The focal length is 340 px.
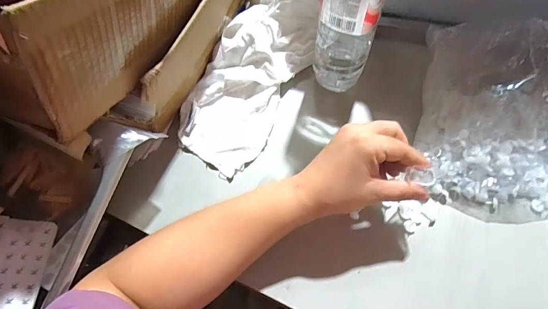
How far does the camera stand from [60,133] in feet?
0.886

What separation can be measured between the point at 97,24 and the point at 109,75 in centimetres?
4.9

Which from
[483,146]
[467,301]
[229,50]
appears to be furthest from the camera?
[229,50]

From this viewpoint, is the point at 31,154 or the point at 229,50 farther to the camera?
the point at 229,50

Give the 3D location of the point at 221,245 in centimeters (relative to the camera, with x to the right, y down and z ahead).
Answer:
(-4.8, 8.2, 30.9)

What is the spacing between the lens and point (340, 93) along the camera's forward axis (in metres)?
0.454

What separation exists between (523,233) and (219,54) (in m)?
0.404

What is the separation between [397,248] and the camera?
1.207 feet

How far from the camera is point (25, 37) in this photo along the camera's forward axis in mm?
201

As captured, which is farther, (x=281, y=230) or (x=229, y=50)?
(x=229, y=50)

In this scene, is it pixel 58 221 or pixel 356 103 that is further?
pixel 356 103

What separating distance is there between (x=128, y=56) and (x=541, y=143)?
42.6cm

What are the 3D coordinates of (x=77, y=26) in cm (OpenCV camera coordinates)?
(-13.6, -8.8, 23.3)

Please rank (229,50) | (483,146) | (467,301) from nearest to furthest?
(467,301), (483,146), (229,50)

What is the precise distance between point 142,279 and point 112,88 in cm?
16.9

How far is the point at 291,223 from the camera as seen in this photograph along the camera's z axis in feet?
1.039

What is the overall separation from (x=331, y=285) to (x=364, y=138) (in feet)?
0.522

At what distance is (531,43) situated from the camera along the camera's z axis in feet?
1.148

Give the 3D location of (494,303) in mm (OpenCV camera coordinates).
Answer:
(214, 144, 341)

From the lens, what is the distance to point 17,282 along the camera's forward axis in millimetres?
295

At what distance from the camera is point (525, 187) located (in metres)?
0.380

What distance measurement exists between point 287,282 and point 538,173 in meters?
0.294

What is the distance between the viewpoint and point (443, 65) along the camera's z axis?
386 millimetres
